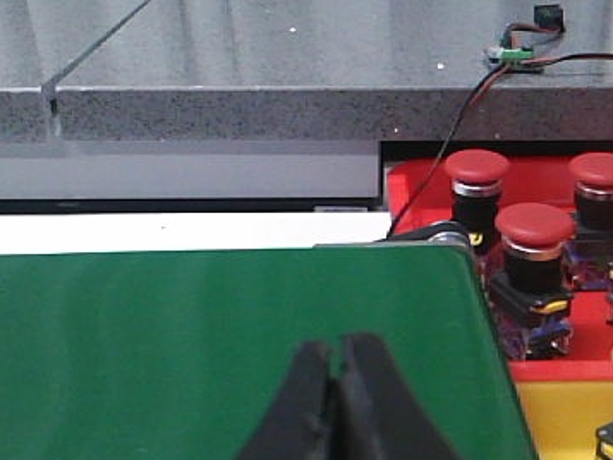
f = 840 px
- Which of the two, the green conveyor belt at column 134, row 347 or the spot at pixel column 327, row 206, is further from the camera?
- The spot at pixel column 327, row 206.
- The spot at pixel column 515, row 399 or the small circuit board at column 519, row 47: which one is nearer the camera?
- The spot at pixel column 515, row 399.
- Looking at this photo, what's the depth of the spot at pixel column 102, row 146 (inches)? No need to be exact.
- 24in.
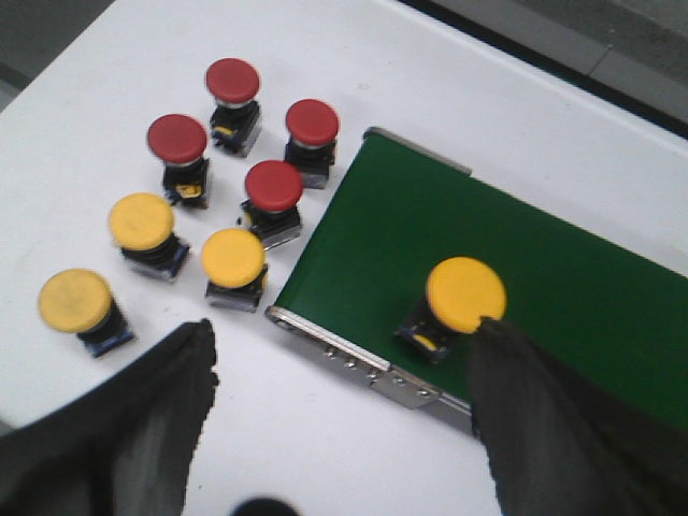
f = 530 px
- Which of the two, the spot at pixel column 83, row 354 or the white table at column 98, row 87, is further from the camera?
- The white table at column 98, row 87.
- Looking at this photo, what's the depth of the spot at pixel column 407, row 431 (inches)? No need to be exact.
- 14in.
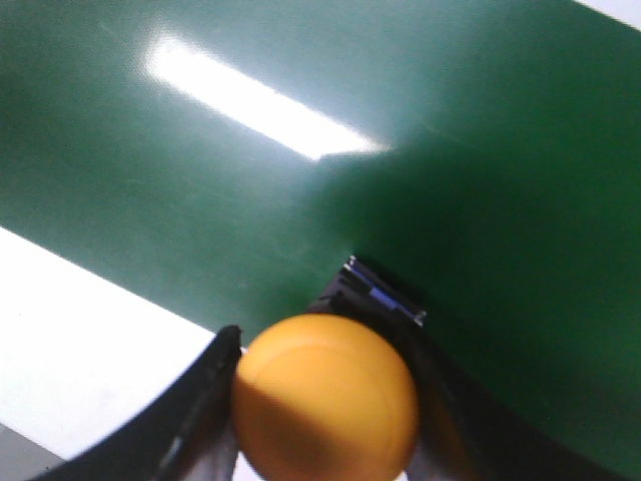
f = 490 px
- Which of the two, the yellow cap at column 327, row 396 or the spot at pixel column 103, row 38, is further from the camera?
- The spot at pixel column 103, row 38.
- Looking at this photo, what's the depth of the spot at pixel column 215, row 281 (inches)? No need to be exact.
- 7in.
